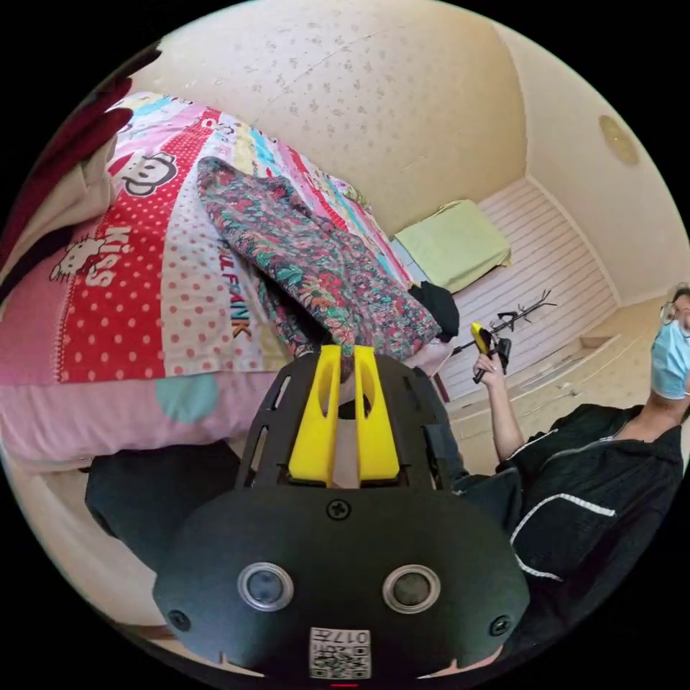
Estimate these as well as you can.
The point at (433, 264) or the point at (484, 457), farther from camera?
the point at (433, 264)

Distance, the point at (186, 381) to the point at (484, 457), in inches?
58.6 inches

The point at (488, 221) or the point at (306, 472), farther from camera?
the point at (488, 221)

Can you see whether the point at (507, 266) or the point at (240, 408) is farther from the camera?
the point at (507, 266)

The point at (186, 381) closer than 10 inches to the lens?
yes

